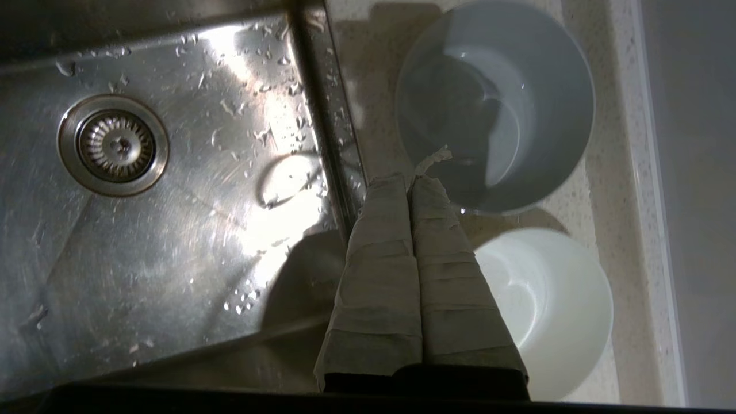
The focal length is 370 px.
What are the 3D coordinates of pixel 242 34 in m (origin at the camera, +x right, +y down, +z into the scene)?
(-0.149, -0.205, 0.432)

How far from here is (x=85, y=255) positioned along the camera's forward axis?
0.441 m

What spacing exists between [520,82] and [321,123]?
25.7 centimetres

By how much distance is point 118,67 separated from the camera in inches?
16.59

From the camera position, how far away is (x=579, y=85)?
22.7 cm

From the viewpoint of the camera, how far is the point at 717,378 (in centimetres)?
28.0

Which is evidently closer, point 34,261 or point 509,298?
point 509,298

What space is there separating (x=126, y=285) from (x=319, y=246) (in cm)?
23.7

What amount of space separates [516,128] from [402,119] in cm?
8.3

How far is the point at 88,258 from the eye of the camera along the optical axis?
44.1 cm

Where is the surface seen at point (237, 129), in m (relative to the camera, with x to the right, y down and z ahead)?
(-0.158, -0.095, 0.445)

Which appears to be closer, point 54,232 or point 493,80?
point 493,80

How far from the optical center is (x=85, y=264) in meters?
0.441

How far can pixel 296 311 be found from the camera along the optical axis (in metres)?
0.464

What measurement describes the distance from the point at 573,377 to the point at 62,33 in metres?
0.577

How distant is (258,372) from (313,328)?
8.2cm

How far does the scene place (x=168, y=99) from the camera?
0.432 m

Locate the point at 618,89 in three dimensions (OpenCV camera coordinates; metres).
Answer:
(0.180, -0.086, 0.263)

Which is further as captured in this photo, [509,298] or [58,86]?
[58,86]

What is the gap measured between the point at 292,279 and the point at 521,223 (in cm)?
29.4

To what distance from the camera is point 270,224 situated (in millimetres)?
459
